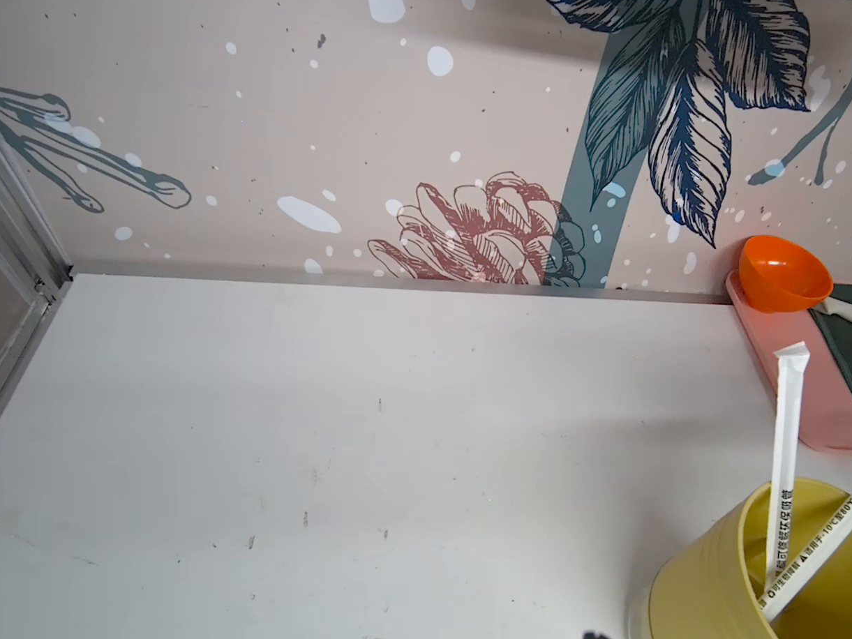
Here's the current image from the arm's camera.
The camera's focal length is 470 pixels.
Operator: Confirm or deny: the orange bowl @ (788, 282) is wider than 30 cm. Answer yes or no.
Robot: no
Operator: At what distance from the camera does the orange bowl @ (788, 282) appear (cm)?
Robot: approx. 61 cm
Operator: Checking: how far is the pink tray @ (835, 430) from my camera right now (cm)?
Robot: approx. 52 cm
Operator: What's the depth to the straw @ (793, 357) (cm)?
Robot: approx. 23 cm
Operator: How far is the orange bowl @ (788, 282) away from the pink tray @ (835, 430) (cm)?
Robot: approx. 20 cm
